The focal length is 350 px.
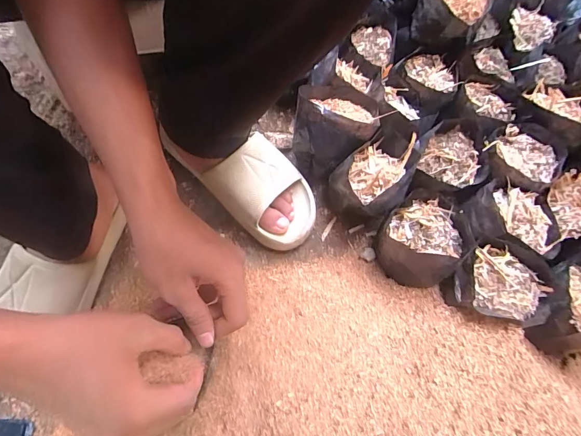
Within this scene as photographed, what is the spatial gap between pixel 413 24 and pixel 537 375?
1.527 ft

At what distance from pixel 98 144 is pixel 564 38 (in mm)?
682

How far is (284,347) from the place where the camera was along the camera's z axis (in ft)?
1.226

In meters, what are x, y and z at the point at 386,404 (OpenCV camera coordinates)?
(0.087, 0.169, 0.315)

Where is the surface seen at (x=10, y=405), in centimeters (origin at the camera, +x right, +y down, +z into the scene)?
(-30.8, 20.6, 36.8)

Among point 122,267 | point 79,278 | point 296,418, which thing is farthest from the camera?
point 122,267

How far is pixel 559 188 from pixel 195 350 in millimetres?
492

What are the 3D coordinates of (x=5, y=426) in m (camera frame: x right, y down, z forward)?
(-0.301, 0.221, 0.354)

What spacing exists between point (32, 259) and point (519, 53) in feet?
2.319

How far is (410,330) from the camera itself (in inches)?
15.92

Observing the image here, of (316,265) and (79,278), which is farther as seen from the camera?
(316,265)

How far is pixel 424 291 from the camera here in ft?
1.469

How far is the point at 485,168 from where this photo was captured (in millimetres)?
459

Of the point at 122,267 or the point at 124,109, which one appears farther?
the point at 122,267

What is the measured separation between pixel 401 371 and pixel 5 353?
32.8 cm

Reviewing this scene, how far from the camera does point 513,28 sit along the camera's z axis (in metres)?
0.556

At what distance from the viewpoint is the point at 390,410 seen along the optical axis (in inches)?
12.23

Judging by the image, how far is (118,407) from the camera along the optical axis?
21.8 centimetres

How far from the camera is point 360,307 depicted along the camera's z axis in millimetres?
426

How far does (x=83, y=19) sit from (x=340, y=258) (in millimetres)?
376

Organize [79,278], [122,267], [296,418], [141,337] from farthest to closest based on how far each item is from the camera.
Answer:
[122,267]
[79,278]
[296,418]
[141,337]

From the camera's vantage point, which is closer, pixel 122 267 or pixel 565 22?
pixel 122 267

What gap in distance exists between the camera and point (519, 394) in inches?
12.62
